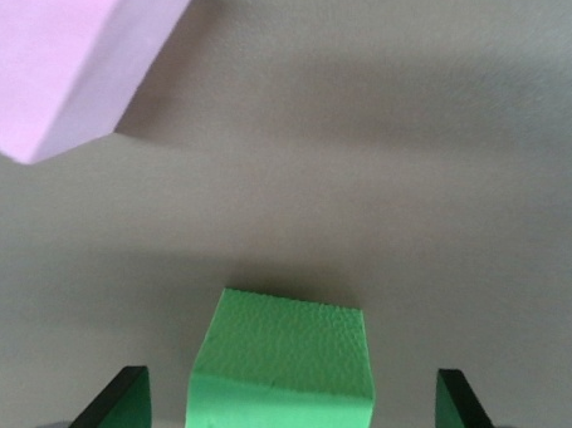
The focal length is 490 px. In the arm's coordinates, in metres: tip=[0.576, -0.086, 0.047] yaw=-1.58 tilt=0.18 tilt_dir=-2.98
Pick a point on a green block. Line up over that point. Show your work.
Green block: at (279, 409)
Going straight down, the gripper lands at: (292, 396)
Offset right in the image ≈ -0.004 m
Offset up in the image ≈ 0.003 m
Image right, in the arm's axes = (cos(yaw), sin(yaw)) = (cos(-1.58), sin(-1.58)) = (-0.009, -1.000)
Image up, in the arm's axes = (-sin(yaw), cos(yaw)) = (1.000, -0.009)
Move = offset right × image right + offset up × image up = -0.004 × (-0.009, -1.000) + 0.003 × (1.000, -0.009) = (0.003, 0.004) m
New position = tip + move = (0.576, -0.086) + (0.003, 0.004) = (0.579, -0.082) m
Distance to move = √(0.003² + 0.004²) = 0.005 m
Lined up before the move (within 0.02 m)? 0.005 < 0.02, so yes
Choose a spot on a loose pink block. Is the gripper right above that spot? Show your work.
Loose pink block: at (37, 19)
Going straight down, the gripper lands at: (292, 396)
Offset right in the image ≈ -0.058 m
Offset up in the image ≈ 0.118 m
Image right, in the arm's axes = (cos(yaw), sin(yaw)) = (cos(-1.58), sin(-1.58)) = (-0.009, -1.000)
Image up, in the arm's axes = (-sin(yaw), cos(yaw)) = (1.000, -0.009)
Move = offset right × image right + offset up × image up = -0.058 × (-0.009, -1.000) + 0.118 × (1.000, -0.009) = (0.119, 0.057) m
New position = tip + move = (0.576, -0.086) + (0.119, 0.057) = (0.695, -0.029) m
Distance to move = √(0.119² + 0.057²) = 0.132 m
Lined up (within 0.02 m)? 0.132 ≥ 0.02, so no
